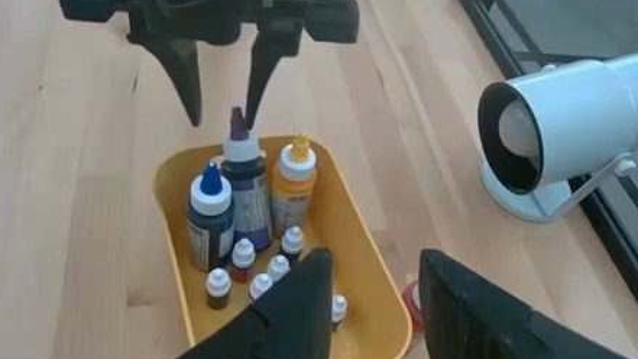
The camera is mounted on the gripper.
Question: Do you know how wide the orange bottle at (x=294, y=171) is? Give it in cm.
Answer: 3.2 centimetres

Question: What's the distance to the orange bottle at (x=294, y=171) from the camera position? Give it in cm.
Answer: The camera is 36.3 centimetres from the orange bottle at (x=294, y=171).

